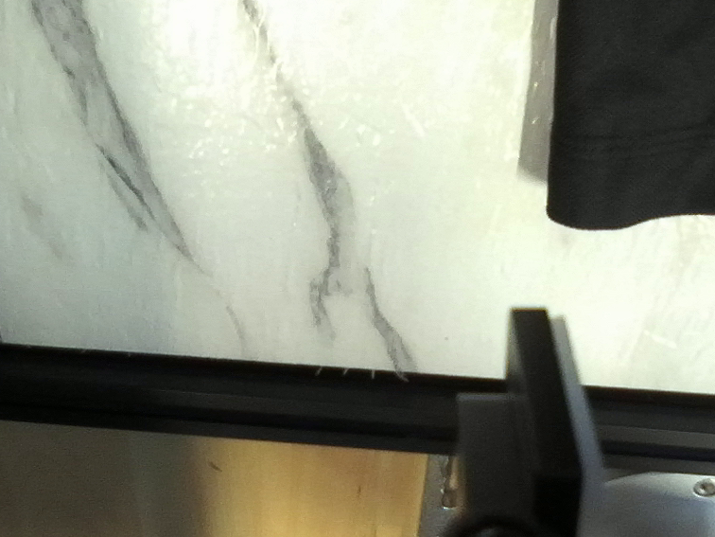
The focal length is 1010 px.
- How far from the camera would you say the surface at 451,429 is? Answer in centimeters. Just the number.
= 32.3
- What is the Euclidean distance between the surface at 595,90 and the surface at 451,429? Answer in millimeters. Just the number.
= 121
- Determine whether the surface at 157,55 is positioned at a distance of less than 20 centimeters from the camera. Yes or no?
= No.
